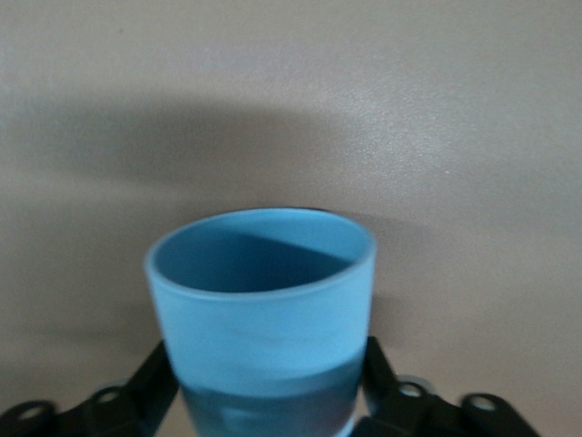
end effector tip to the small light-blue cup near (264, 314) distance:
7.4 cm
